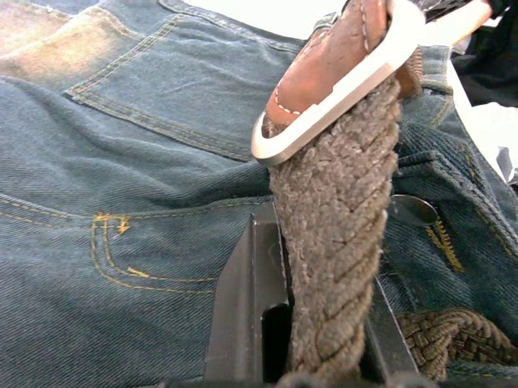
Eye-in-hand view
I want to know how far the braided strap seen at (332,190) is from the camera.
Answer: 2.3in
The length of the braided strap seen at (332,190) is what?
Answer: 1.8in
